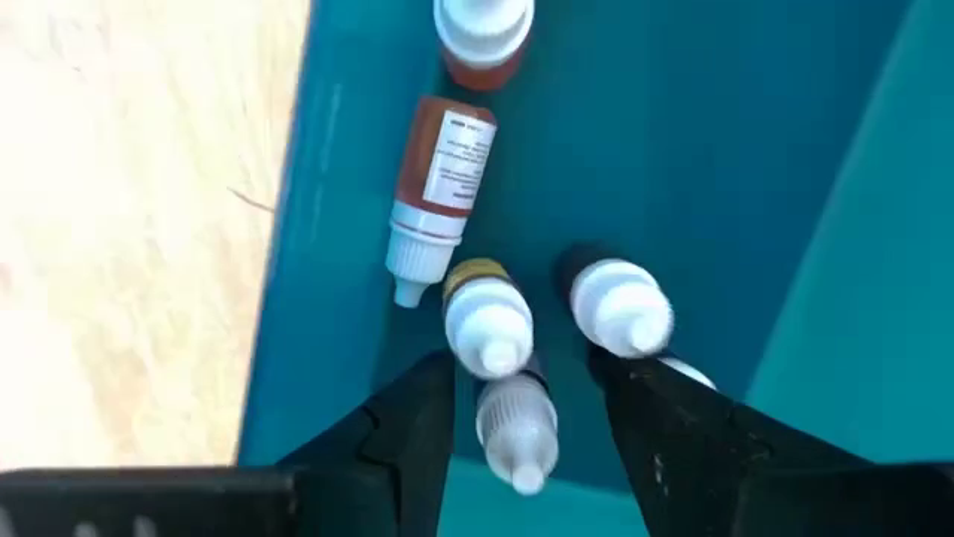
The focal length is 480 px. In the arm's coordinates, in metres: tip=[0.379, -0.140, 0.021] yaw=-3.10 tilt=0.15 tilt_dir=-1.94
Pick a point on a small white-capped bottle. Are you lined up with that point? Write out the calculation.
Small white-capped bottle: at (513, 430)
Going straight down, the gripper lands at: (525, 357)
Offset right in the image ≈ -0.005 m
Offset up in the image ≈ -0.005 m
Image right, in the arm's axes = (cos(yaw), sin(yaw)) = (cos(-3.10), sin(-3.10)) = (-0.999, -0.042)
Image up, in the arm's axes = (-sin(yaw), cos(yaw)) = (0.042, -0.999)
Move = offset right · image right + offset up · image up = -0.005 · (-0.999, -0.042) + (-0.005) · (0.042, -0.999) = (0.005, 0.005) m
Target = tip + move = (0.379, -0.140) + (0.005, 0.005) = (0.384, -0.135) m
Distance to move = √(0.005² + 0.005²) = 0.007 m
Lined up (within 0.02 m)? 0.007 < 0.02, so yes
